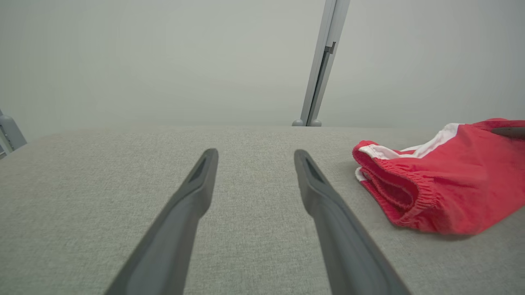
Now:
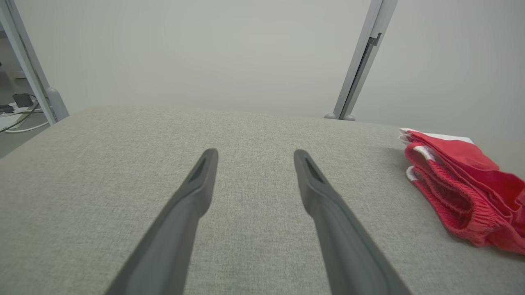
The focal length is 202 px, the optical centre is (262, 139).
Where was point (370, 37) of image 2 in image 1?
[326, 46]
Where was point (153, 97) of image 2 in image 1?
[117, 117]
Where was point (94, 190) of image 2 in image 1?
[46, 224]
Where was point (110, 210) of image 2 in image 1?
[63, 244]
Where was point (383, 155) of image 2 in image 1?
[340, 158]
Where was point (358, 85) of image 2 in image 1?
[320, 91]
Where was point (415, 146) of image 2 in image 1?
[362, 149]
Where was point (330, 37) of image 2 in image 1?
[289, 48]
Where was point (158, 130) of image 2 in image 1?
[116, 154]
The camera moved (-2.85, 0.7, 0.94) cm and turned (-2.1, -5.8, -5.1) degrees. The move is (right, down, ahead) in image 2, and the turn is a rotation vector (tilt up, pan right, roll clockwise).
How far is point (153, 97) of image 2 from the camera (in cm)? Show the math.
Match in image 1: (117, 117)
Lens distortion: small
Without the rotation = (117, 117) rotated by (2.1, 5.8, 5.1) degrees = (148, 100)
Parallax in x = 148 - 153 = -5 px, too small to triangulate
Estimated depth ≈ 69.8 cm
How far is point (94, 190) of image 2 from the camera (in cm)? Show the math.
Match in image 1: (46, 224)
Lens distortion: too large to triangulate
Estimated depth ≈ 20.6 cm
